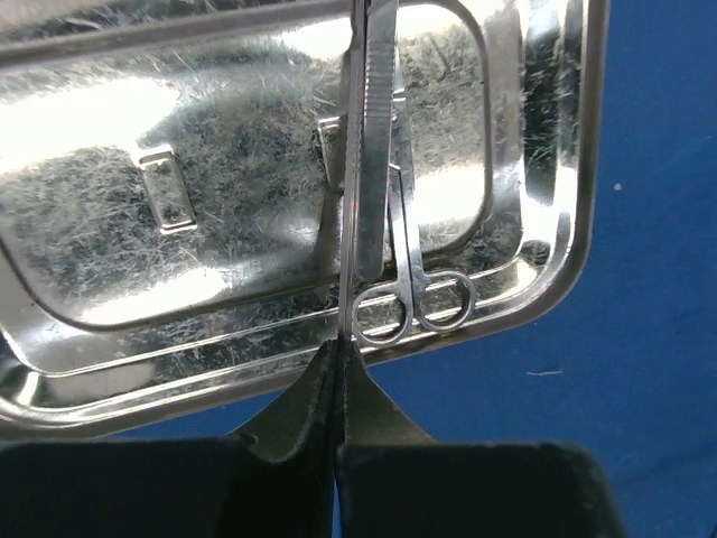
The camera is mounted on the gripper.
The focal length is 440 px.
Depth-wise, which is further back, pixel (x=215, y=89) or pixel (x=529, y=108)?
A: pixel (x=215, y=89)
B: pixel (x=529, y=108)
B
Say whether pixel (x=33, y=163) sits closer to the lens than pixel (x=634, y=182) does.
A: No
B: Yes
B
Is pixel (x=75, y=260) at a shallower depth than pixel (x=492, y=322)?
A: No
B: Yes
B
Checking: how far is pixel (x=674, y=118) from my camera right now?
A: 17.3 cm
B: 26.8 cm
A
